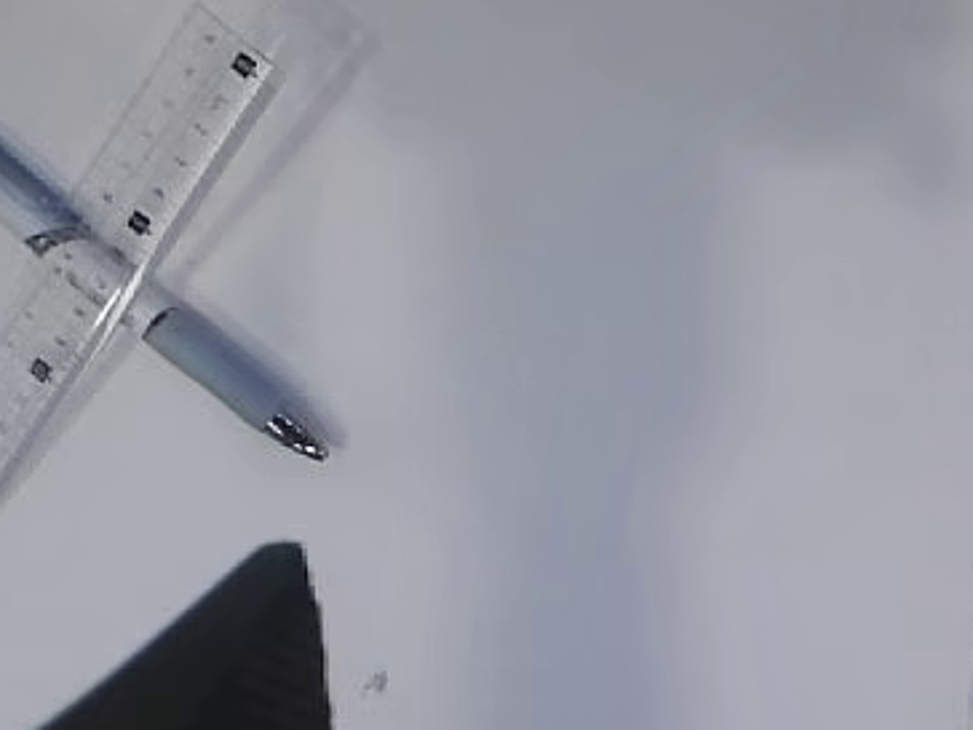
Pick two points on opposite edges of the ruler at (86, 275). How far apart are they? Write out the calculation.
True span ≈ 2.6 cm
Endpoints: (46, 249), (129, 304)
Apparent span = √((129 − 46)² + (304 − 249)²) = 100 px
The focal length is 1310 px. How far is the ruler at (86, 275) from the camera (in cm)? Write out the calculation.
Depth = focal length × true span ÷ apparent span = 1310 × 2.6 ÷ 100 = 34.1 cm
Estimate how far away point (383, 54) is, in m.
0.337
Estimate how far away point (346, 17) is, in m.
0.338
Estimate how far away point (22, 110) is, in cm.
35.0
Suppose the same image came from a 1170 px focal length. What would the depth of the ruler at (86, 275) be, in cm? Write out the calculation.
Depth = focal length × true span ÷ apparent span = 1170 × 2.6 ÷ 100 = 30.4 cm
